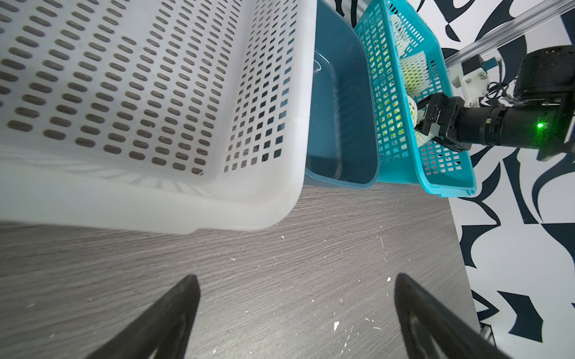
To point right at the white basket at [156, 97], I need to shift 0.13m left and 0.06m up.
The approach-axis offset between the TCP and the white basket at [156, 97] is 0.13m.
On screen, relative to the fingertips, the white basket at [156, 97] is higher.
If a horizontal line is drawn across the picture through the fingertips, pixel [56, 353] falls below it.
